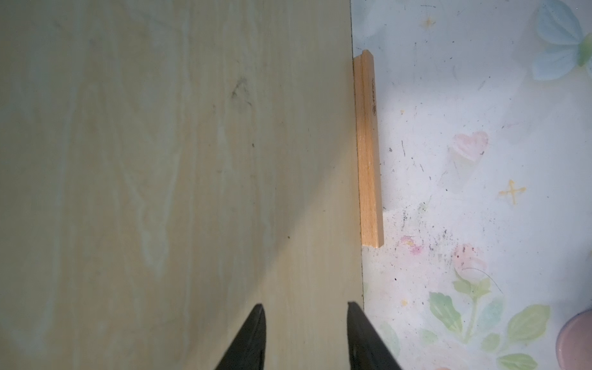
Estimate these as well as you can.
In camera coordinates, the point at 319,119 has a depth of 18 cm.
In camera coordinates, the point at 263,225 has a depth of 13 cm.
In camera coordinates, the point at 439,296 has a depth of 26 cm.
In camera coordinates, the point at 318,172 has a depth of 17 cm.
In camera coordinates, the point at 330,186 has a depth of 19 cm.
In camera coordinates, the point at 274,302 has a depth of 13 cm.
